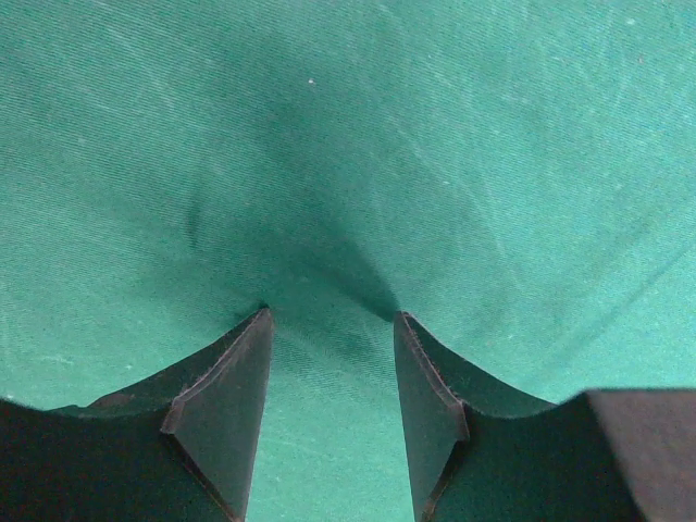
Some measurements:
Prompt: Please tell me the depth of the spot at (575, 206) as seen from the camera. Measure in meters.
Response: 0.140 meters from the camera.

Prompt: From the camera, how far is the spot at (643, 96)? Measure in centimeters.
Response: Approximately 12.7 centimeters.

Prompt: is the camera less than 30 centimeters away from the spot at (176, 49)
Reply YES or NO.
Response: YES.

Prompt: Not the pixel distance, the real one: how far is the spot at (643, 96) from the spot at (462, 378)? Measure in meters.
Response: Roughly 0.107 meters.

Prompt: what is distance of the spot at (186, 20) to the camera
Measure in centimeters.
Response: Depth: 11.2 centimeters.

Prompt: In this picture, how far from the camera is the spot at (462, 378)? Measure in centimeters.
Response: It's about 8.7 centimeters away.

